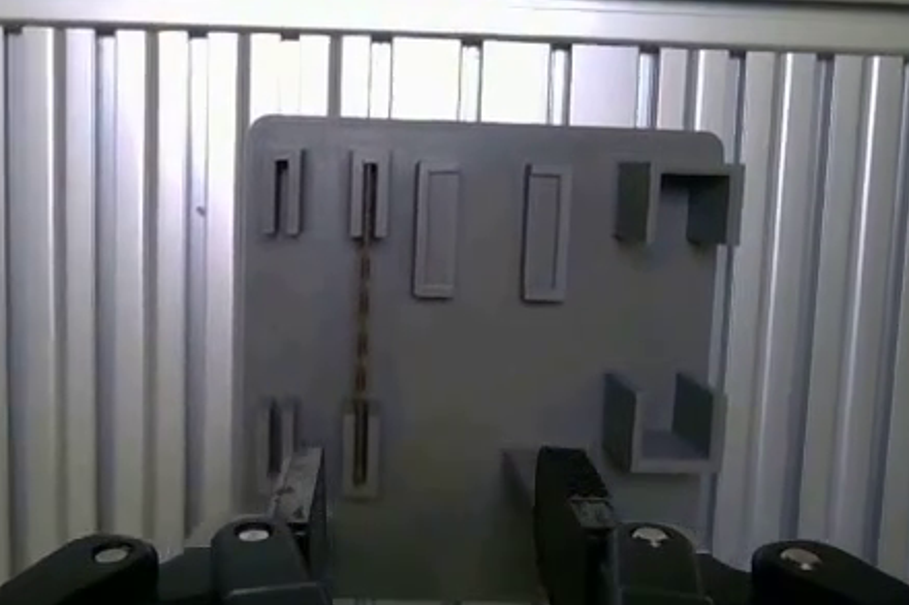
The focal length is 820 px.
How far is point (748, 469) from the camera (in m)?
0.38
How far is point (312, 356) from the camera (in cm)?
35.6
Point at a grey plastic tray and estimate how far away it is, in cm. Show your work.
Position in the image: (542, 257)
Edge pixels: (477, 596), (494, 126)
Apparent size = √((494 - 477)² + (596 - 126)²) = 470 px
Physical size ≈ 21.3 cm
Depth = focal length × physical size / apparent size = 820 × 21.3 / 470 = 37.2 cm
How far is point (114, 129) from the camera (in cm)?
35.3
